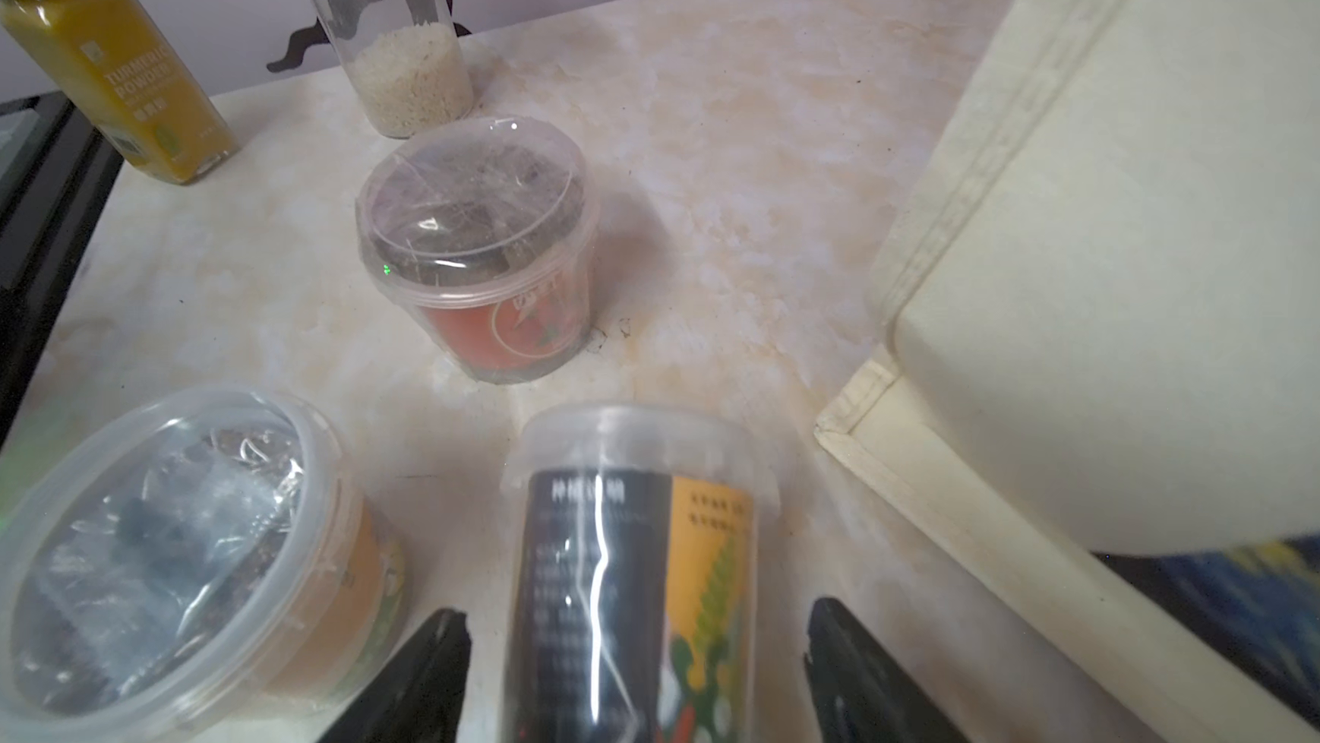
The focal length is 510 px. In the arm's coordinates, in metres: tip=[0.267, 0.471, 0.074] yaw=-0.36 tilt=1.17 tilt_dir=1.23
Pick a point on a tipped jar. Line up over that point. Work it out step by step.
Tipped jar: at (598, 537)
Spot straight below the gripper: (645, 643)
Error right in the picture ≈ -0.009 m
Error up in the picture ≈ 0.018 m
Picture right, in the arm's axes = (cos(yaw), sin(yaw)) = (cos(-0.36), sin(-0.36)) = (0.936, -0.352)
Picture up, in the arm's axes = (-sin(yaw), cos(yaw)) = (0.352, 0.936)
Move = error right · picture right + error up · picture up = -0.009 · (0.936, -0.352) + 0.018 · (0.352, 0.936) = (-0.002, 0.020) m
New position = tip + move = (0.267, 0.471) + (-0.002, 0.020) = (0.265, 0.491) m
Distance to move = √((-0.002)² + 0.020²) = 0.02010 m
Already lined up (within 0.02 m)? 0.02010 ≥ 0.02, so no
